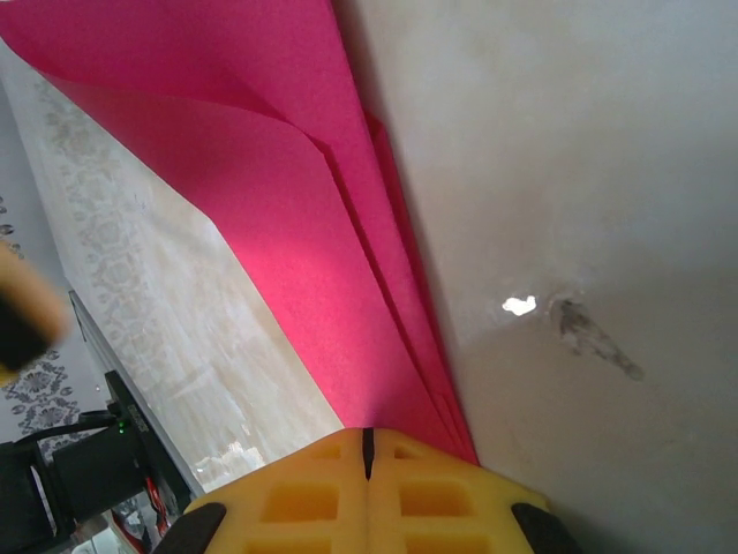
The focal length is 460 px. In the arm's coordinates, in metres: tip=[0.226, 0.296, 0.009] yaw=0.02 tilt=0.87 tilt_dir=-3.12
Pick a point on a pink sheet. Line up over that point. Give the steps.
Pink sheet: pixel (232, 97)
Where the gripper would land: (384, 445)
Gap right in the picture: about -0.034 m
Gap up in the picture: about 0.067 m
Picture right, in the arm's axes = (cos(yaw), sin(yaw)) = (cos(0.02), sin(0.02)) = (1.000, 0.020)
Picture up, in the arm's axes = (-sin(yaw), cos(yaw)) = (-0.020, 1.000)
Move = gap right * picture right + gap up * picture up = -0.034 * (1.000, 0.020) + 0.067 * (-0.020, 1.000) = (-0.035, 0.066) m
Target = tip + move = (0.226, 0.296) + (-0.035, 0.066) = (0.191, 0.362) m
Length of the move = sqrt((-0.035)^2 + 0.066^2) = 0.075 m
Lined up already (within 0.02 m)? 0.075 >= 0.02, so no
